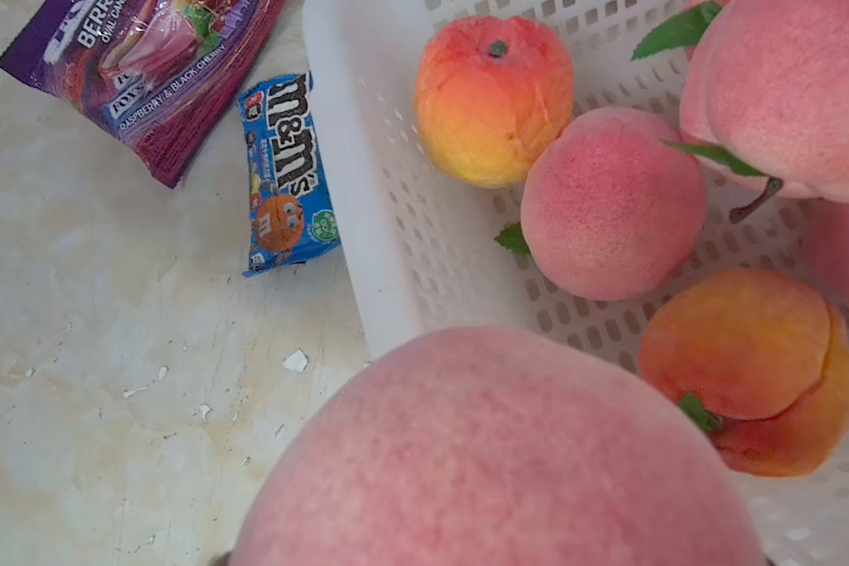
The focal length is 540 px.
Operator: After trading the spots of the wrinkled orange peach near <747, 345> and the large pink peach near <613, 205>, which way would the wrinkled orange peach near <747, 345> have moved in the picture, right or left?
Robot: Left
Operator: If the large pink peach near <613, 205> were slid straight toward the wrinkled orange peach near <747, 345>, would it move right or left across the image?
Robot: Right
